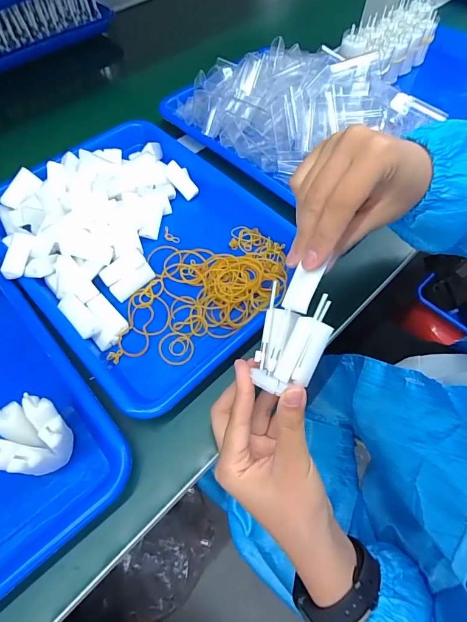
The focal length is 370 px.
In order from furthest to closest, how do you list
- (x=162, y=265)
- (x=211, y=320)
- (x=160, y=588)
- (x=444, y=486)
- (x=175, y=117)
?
1. (x=160, y=588)
2. (x=175, y=117)
3. (x=162, y=265)
4. (x=211, y=320)
5. (x=444, y=486)

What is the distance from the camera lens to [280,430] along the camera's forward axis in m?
0.247

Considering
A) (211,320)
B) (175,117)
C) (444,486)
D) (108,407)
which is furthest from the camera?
(175,117)

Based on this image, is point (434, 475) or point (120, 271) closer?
point (434, 475)

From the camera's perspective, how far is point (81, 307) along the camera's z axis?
346 millimetres

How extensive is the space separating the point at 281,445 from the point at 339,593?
9.9cm

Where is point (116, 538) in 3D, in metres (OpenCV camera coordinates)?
(-0.087, 0.169, 0.275)

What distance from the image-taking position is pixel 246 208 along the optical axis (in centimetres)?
42.0

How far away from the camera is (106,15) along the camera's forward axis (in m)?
0.645

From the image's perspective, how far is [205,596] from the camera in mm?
840

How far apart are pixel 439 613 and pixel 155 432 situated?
0.764 feet

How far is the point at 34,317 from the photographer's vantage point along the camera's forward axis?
0.340 metres

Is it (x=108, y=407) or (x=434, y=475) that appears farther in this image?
(x=108, y=407)

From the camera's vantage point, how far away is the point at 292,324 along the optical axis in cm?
24.8

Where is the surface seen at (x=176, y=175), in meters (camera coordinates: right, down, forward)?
(-0.068, -0.161, 0.431)

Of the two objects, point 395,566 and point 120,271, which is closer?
point 395,566

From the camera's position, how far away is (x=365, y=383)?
1.329 feet

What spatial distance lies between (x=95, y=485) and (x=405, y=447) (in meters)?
0.251

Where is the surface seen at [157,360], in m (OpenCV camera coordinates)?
(-0.071, 0.046, 0.343)

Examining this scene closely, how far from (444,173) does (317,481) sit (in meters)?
0.227

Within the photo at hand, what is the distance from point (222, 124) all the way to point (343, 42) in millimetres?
247

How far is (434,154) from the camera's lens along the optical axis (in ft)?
0.833

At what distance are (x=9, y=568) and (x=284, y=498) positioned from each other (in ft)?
0.649
